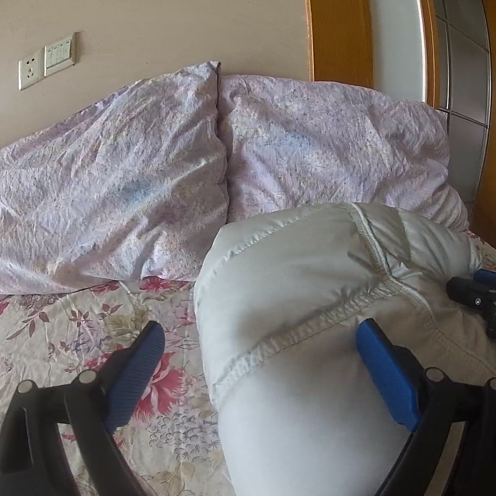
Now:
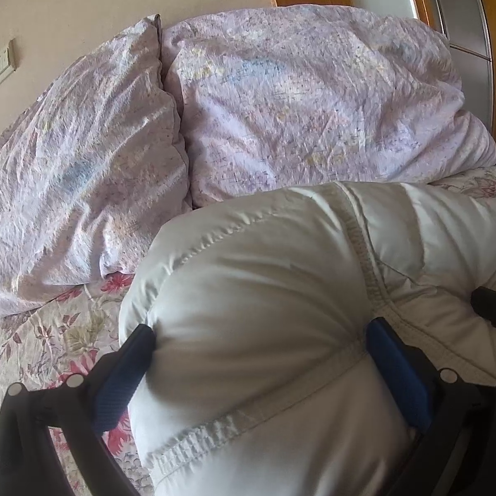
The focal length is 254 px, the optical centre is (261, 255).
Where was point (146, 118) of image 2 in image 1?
[203, 159]
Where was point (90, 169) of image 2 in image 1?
[149, 188]
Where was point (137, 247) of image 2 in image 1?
[183, 260]
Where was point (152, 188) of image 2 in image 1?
[200, 216]
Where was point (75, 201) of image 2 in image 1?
[135, 212]
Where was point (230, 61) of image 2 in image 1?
[275, 130]
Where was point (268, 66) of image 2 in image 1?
[303, 141]
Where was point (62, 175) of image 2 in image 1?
[123, 186]
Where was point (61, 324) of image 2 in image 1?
[101, 311]
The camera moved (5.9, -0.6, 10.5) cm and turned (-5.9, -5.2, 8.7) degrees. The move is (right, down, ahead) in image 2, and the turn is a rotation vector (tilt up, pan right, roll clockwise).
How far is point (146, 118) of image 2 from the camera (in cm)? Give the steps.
Same point in image 1: (203, 159)
Lens distortion: too large to triangulate
Depth by eye ≈ 25.3 cm
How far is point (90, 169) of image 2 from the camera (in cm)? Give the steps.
Same point in image 1: (149, 188)
Lens distortion: too large to triangulate
Depth by eye ≈ 24.9 cm
